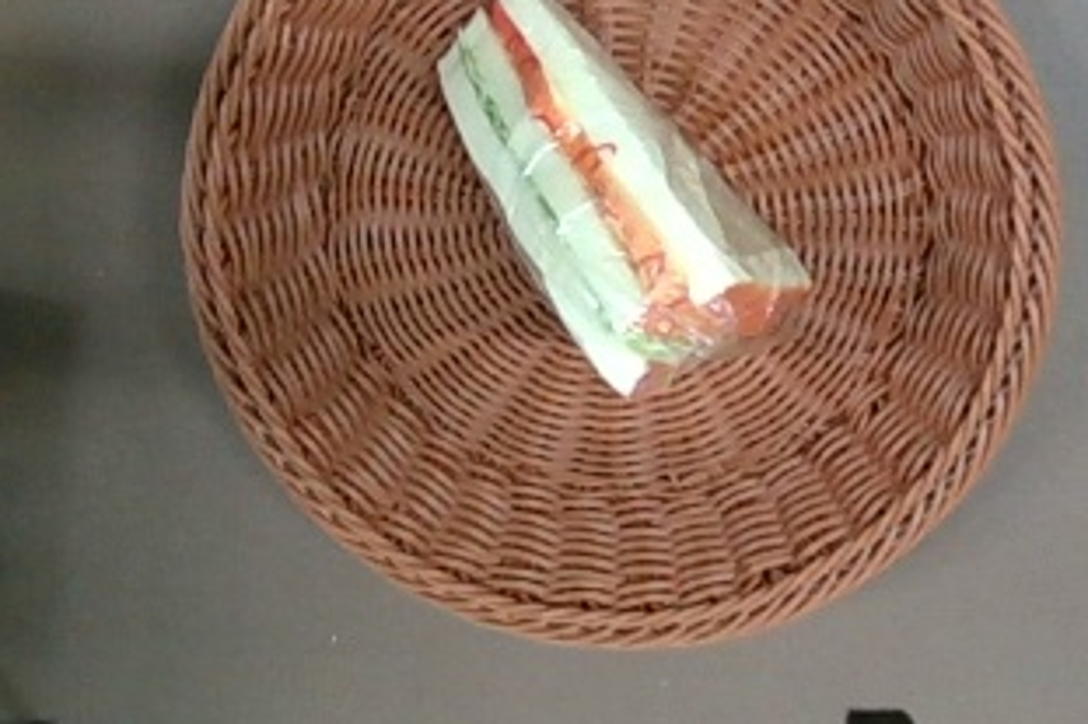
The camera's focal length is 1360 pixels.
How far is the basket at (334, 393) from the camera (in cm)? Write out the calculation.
True size ≈ 29.1 cm
Edges: (180, 218), (1058, 218)
Size in the image = 1058 − 180 = 878 px
Depth = focal length × true size / size in the image = 1360 × 29.1 / 878 = 45.1 cm
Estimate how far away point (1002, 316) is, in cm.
45.1
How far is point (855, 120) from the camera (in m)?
0.477
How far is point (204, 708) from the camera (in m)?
0.556
